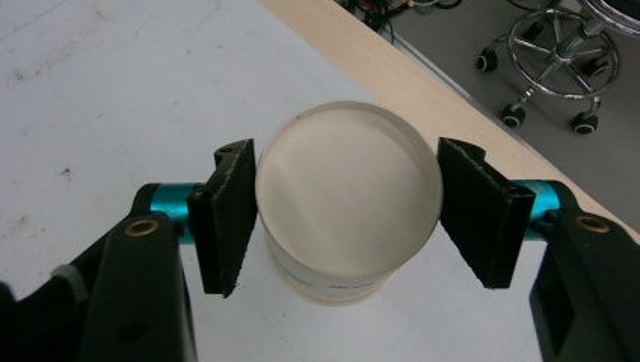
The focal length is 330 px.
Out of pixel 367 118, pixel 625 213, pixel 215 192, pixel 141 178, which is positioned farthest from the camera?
pixel 625 213

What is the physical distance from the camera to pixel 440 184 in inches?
3.77

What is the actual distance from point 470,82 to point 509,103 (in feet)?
0.471

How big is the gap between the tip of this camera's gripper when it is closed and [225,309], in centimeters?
18.5

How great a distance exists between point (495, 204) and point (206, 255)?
70 mm

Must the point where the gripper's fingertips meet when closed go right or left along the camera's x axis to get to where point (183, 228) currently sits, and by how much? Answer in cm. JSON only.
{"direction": "left", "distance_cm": 4.3}

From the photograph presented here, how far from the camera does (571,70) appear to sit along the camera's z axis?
101.9 cm

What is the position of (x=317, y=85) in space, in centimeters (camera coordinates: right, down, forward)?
(-0.2, -9.2, 31.6)

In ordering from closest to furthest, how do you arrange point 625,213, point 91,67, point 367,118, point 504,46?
point 367,118, point 91,67, point 625,213, point 504,46

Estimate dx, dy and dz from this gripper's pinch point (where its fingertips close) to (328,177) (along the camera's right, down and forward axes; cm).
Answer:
(-0.6, -0.8, -1.5)

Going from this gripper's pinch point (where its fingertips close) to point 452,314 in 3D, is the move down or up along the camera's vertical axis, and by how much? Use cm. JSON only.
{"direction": "down", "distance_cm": 9.6}

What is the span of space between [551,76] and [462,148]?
1.267 metres

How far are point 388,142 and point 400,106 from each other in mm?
242

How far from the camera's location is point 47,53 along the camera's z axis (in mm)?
325

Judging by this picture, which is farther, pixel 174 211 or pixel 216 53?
pixel 216 53

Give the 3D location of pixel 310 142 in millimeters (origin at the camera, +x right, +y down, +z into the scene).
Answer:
(-3, -12, 101)

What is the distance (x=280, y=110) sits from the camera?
30.6cm

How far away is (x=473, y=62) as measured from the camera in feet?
3.726

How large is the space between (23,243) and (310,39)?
1.043 feet

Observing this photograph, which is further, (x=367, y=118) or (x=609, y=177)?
(x=609, y=177)

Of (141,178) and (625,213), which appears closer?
(141,178)

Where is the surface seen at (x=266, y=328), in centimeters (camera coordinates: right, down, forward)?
(-4.0, 11.1, 24.6)

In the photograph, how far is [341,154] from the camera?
0.100 meters

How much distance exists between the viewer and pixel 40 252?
26.3cm

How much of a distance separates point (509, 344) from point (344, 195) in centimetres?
23.3

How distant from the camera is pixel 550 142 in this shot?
41.24 inches

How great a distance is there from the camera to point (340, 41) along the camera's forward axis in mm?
352
